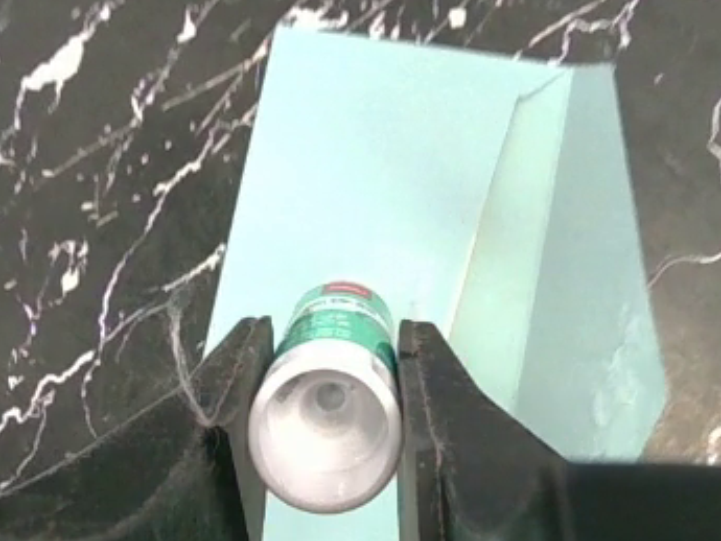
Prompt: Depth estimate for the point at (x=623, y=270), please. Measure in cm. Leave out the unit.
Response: 30.8

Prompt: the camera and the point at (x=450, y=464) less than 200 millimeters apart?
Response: yes

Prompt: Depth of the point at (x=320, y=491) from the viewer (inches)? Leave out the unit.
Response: 4.8

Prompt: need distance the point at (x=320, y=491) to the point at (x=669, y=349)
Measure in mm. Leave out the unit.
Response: 213

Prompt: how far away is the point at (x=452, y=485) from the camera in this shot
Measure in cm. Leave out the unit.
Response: 8.0

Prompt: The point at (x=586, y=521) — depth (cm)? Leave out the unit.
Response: 3.9

